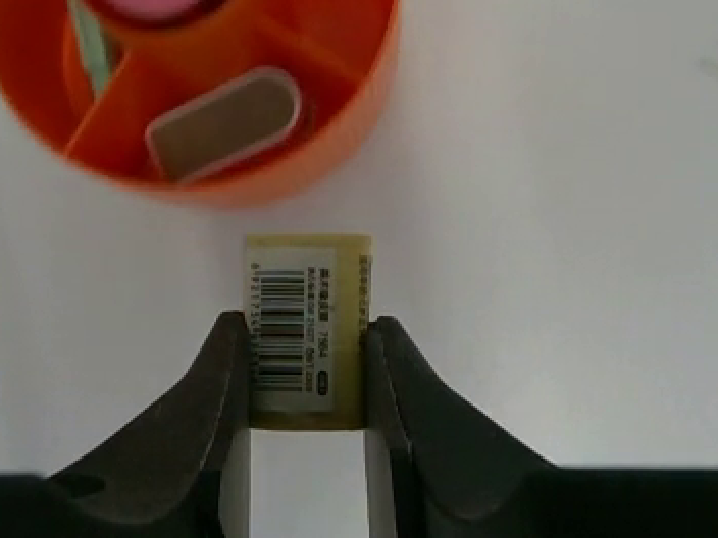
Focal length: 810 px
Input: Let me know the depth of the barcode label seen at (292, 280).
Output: The range from the camera to the barcode label seen at (292, 280) is 13.8cm.
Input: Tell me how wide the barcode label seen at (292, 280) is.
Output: The breadth of the barcode label seen at (292, 280) is about 1.4cm.
